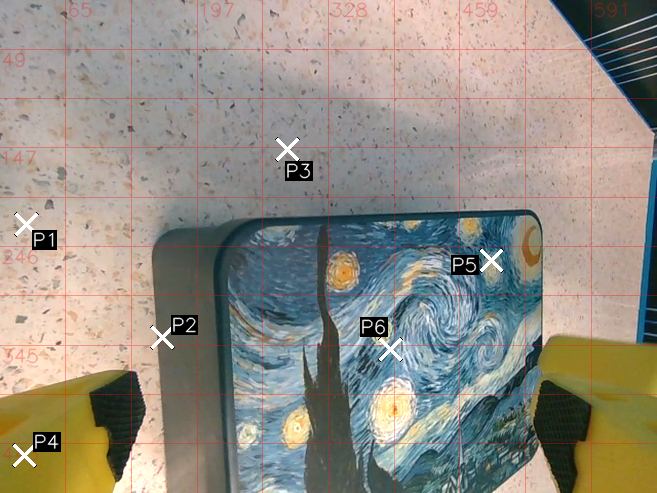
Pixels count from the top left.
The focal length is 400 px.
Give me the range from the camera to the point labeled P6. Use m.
0.138
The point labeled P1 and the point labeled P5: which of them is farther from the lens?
point labeled P5
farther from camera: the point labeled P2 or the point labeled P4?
point labeled P2
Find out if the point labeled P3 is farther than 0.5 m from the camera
No
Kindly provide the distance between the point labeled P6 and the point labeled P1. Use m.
0.132
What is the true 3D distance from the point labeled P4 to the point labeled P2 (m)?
0.094
